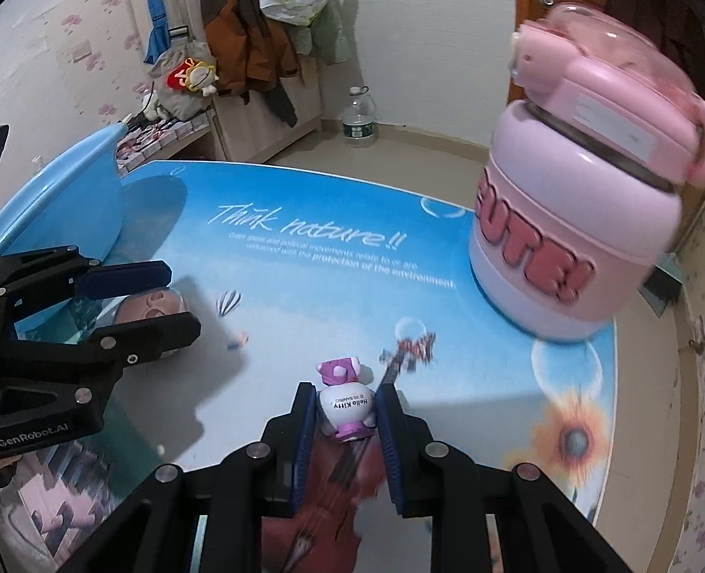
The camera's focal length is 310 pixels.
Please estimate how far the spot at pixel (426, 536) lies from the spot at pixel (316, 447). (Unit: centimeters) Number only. 6.0
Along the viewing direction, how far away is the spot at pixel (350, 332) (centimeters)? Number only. 15.1
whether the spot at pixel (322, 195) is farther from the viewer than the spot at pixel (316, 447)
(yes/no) Yes.
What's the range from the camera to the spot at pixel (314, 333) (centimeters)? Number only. 15.1
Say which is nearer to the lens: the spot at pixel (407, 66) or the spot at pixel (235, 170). spot at pixel (235, 170)
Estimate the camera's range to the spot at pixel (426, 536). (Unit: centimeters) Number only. 8.6
